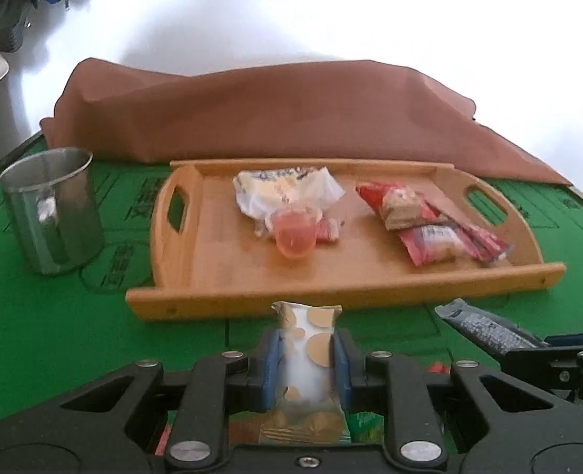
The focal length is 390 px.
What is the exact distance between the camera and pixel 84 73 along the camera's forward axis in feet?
1.58

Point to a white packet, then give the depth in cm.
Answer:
(307,349), 14.2 cm

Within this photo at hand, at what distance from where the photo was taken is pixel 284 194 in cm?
37.9

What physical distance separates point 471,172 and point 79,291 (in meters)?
0.54

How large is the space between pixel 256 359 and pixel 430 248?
256 mm

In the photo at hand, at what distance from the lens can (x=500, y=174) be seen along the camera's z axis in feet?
1.82

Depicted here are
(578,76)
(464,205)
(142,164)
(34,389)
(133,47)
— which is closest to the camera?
(34,389)

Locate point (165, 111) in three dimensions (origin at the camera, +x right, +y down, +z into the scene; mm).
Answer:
(-177, -176, 514)

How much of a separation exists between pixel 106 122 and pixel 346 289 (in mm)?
418

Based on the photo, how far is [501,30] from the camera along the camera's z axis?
902mm

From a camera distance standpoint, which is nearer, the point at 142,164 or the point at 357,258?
the point at 357,258

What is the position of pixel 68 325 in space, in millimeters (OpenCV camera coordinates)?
(-172, 67, 262)

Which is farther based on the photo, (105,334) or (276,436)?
(105,334)

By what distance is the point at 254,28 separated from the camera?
891 mm

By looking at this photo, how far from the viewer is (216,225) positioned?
37.8 centimetres

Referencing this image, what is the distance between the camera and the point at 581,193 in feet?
1.77

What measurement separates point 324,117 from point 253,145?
0.13 meters

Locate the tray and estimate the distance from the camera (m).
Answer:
(337, 289), 0.276 m

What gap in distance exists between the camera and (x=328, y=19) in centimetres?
89.0
